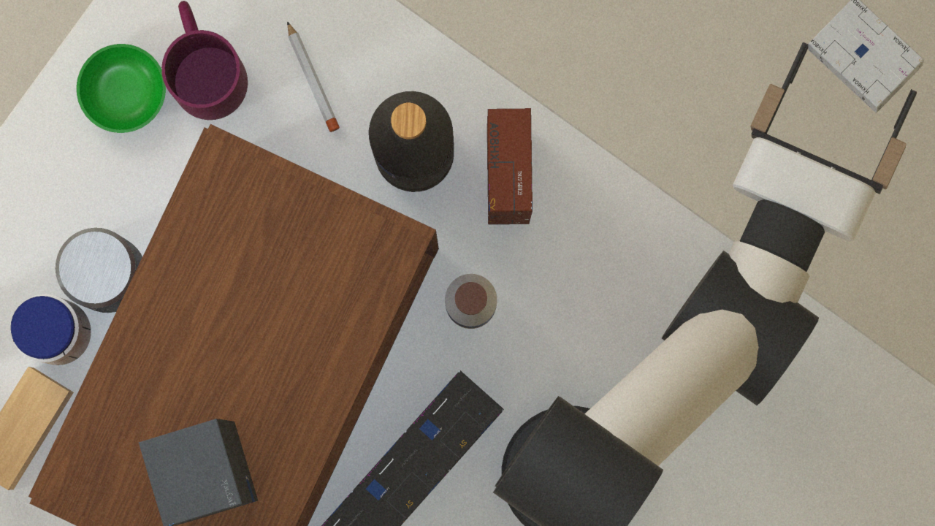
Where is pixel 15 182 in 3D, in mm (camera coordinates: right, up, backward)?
(-431, 77, -3115)

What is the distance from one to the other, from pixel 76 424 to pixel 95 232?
0.774ft

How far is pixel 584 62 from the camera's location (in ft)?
13.233

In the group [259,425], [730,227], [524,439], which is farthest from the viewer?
[730,227]

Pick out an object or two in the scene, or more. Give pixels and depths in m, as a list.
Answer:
- can (96, 268): 3.000 m
- jar (50, 329): 2.982 m

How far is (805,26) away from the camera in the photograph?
13.240 ft

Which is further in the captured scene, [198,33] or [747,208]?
[747,208]

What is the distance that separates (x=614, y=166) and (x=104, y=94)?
0.492m

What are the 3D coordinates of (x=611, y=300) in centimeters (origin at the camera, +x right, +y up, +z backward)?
(13.7, -3.6, -310.8)

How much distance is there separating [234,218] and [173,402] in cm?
16.9

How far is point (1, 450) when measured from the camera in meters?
3.061

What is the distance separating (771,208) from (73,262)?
0.641 m

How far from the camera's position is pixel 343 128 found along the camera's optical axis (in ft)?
10.230

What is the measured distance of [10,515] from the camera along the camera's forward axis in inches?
121.92

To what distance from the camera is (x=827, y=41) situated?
299.6 cm

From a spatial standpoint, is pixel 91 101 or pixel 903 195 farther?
pixel 903 195

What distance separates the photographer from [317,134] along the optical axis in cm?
311.8

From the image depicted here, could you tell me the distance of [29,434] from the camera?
3.062 meters
